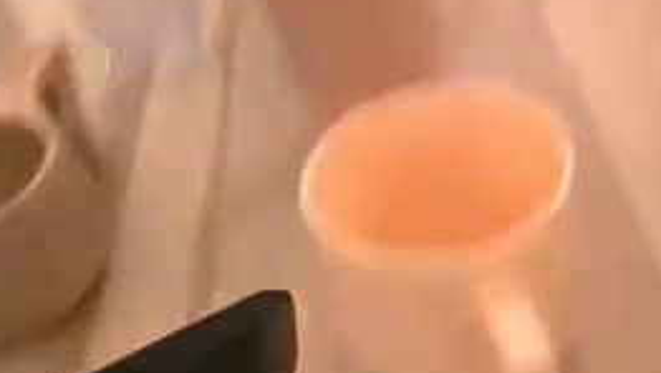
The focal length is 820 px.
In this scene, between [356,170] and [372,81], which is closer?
[356,170]

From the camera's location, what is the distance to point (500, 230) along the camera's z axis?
0.983 feet

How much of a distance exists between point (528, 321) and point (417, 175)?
0.301 feet

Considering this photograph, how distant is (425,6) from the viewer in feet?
1.082

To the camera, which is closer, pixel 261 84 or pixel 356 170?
pixel 356 170

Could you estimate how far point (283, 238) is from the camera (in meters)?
0.380

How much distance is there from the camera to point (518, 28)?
1.552ft

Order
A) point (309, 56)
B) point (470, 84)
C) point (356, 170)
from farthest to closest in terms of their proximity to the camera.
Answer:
point (470, 84) → point (309, 56) → point (356, 170)

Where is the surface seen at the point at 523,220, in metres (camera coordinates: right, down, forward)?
(0.070, 0.012, 0.287)

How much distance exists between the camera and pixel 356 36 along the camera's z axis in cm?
32.3

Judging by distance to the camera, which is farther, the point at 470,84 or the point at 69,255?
the point at 470,84

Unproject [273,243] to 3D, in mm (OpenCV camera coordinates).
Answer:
(-23, 25, 379)

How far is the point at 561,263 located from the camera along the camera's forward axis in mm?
241

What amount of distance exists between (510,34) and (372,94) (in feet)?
0.529

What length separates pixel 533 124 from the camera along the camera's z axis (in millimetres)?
263

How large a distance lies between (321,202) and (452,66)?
22.0 centimetres

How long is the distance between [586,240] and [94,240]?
0.680 feet

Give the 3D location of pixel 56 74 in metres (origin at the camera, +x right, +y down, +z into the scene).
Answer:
(-0.125, -0.053, 0.420)

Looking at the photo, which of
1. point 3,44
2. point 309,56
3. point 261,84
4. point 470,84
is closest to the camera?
point 309,56

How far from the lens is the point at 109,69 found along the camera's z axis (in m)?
0.528

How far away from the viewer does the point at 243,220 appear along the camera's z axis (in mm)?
395

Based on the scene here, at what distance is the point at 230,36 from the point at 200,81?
0.157 ft

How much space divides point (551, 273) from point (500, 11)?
29.1 cm
